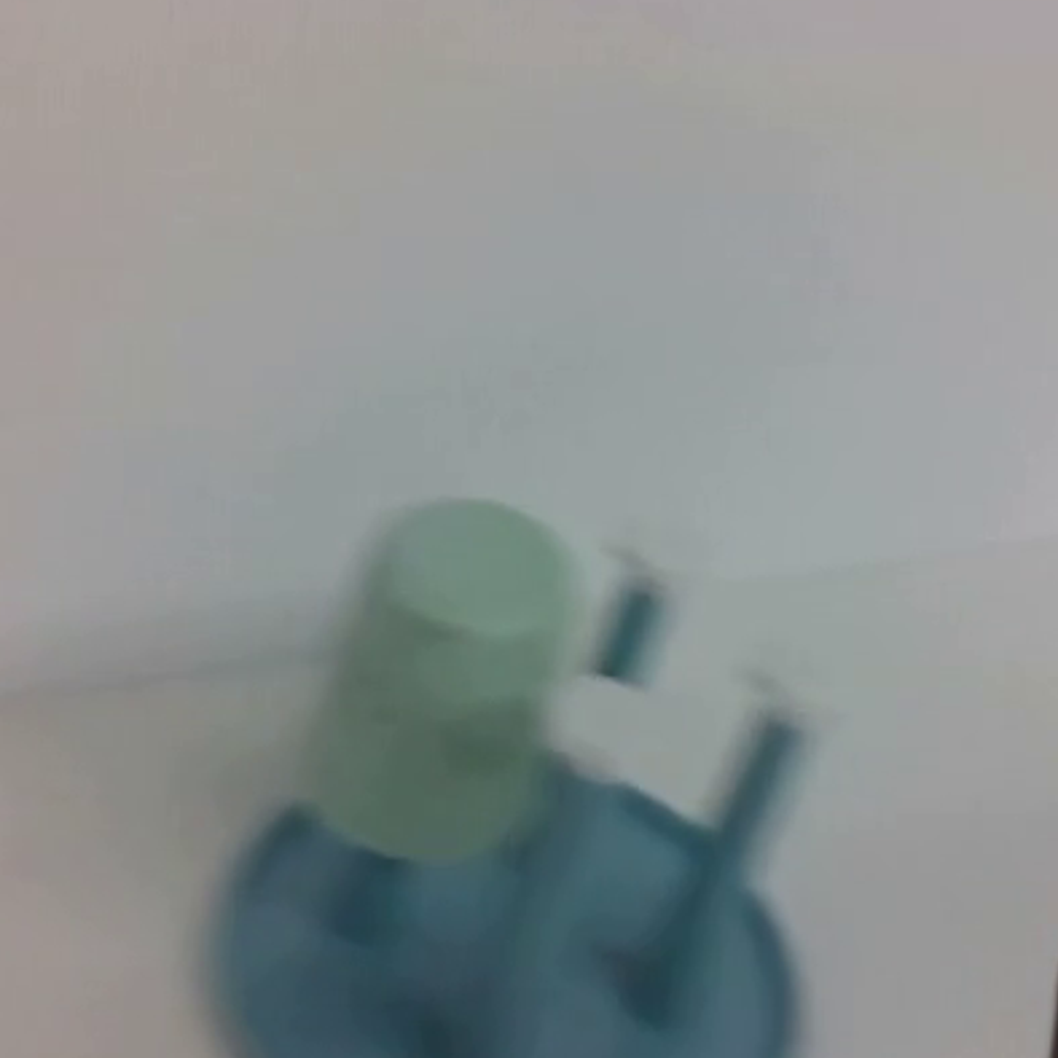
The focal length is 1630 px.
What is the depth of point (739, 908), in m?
0.54
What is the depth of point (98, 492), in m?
0.53
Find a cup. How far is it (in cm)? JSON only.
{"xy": [449, 683], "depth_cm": 43.9}
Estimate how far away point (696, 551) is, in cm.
70.0
